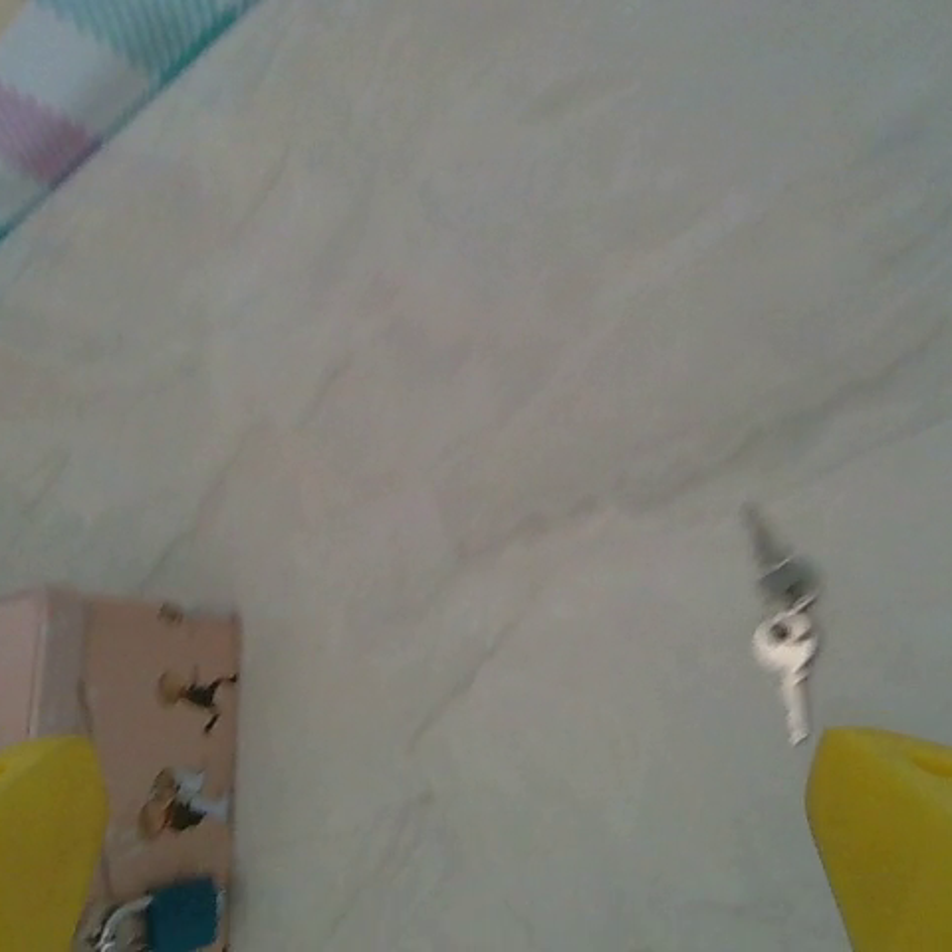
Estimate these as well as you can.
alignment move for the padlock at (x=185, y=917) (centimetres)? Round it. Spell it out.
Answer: left ten centimetres and down twenty centimetres
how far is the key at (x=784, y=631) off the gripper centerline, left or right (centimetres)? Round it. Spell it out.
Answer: right eight centimetres
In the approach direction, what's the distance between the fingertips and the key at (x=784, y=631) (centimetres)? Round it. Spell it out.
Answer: nine centimetres
